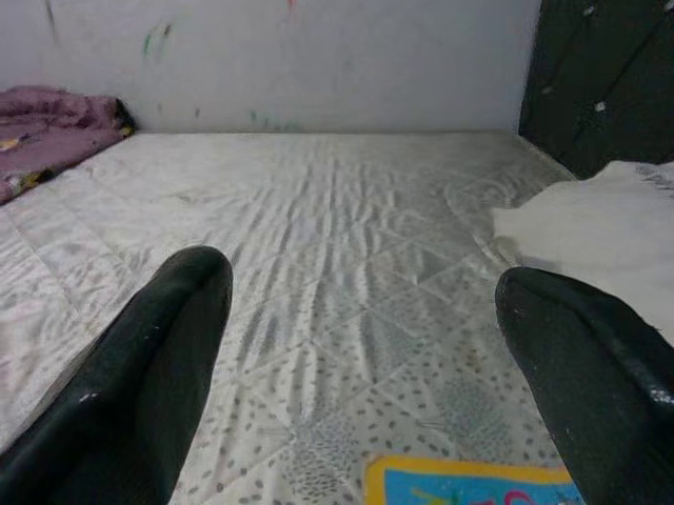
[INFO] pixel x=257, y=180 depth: 101cm.
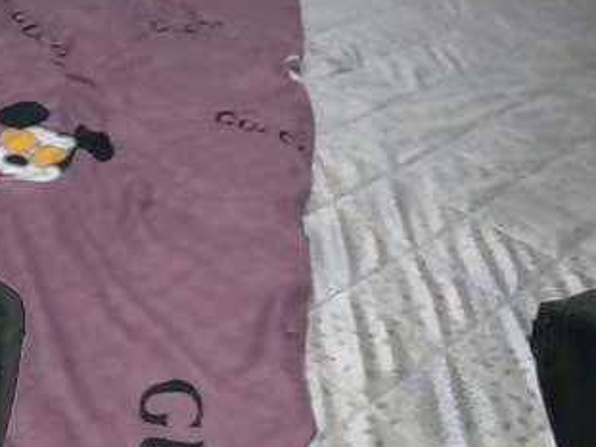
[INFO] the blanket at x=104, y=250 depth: 64cm.
